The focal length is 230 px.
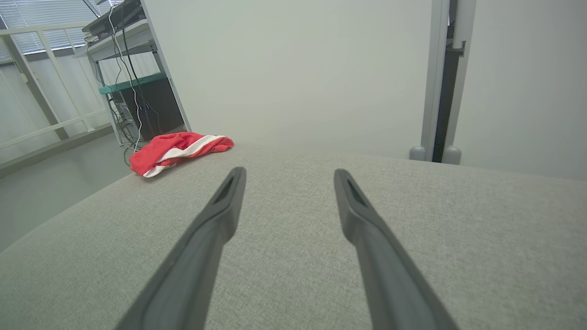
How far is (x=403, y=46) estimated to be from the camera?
0.523 metres

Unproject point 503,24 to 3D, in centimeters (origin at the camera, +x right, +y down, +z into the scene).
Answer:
(43.2, -31.5, 42.1)

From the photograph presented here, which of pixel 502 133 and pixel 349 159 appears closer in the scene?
pixel 349 159

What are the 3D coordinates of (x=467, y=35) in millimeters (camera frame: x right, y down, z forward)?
(385, -314, 463)

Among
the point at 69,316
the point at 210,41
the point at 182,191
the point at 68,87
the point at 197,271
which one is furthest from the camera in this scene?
the point at 68,87

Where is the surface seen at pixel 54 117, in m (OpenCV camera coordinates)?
(-2.360, -0.614, 2.088)

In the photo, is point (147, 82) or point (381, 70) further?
point (147, 82)

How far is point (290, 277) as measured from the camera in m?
0.194

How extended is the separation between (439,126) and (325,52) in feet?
1.219

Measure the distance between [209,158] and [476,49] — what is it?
633mm

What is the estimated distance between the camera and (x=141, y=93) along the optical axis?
1884mm

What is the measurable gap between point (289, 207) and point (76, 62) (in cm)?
322.0

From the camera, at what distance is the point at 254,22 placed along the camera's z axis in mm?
668

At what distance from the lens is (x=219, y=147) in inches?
20.00

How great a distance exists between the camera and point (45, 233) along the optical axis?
336 millimetres

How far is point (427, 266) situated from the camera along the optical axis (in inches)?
7.00

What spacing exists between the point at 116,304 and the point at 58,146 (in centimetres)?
267.1

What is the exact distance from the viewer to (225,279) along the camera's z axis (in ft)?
0.671

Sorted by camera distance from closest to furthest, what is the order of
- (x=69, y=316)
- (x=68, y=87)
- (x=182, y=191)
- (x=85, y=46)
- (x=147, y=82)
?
(x=69, y=316) → (x=182, y=191) → (x=85, y=46) → (x=147, y=82) → (x=68, y=87)

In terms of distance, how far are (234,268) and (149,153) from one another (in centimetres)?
36.5

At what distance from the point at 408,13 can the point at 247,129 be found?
2.072 feet

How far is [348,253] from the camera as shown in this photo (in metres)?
0.203

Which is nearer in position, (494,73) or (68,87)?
(494,73)
